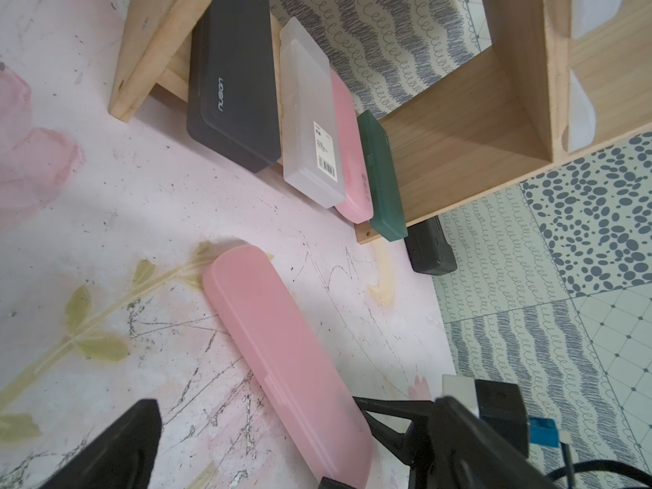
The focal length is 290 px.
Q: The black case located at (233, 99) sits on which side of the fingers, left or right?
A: Left.
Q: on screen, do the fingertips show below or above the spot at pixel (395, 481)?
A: Above.
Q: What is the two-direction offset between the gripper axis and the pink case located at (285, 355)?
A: 0.009 meters to the left; 0.098 meters down.
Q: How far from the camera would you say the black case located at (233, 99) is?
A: 0.203 meters.
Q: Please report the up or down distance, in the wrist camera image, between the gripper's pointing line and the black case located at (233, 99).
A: 0.085 meters up.
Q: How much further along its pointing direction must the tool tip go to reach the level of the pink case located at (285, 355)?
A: 0.121 meters.
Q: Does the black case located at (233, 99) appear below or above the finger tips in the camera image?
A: Above.
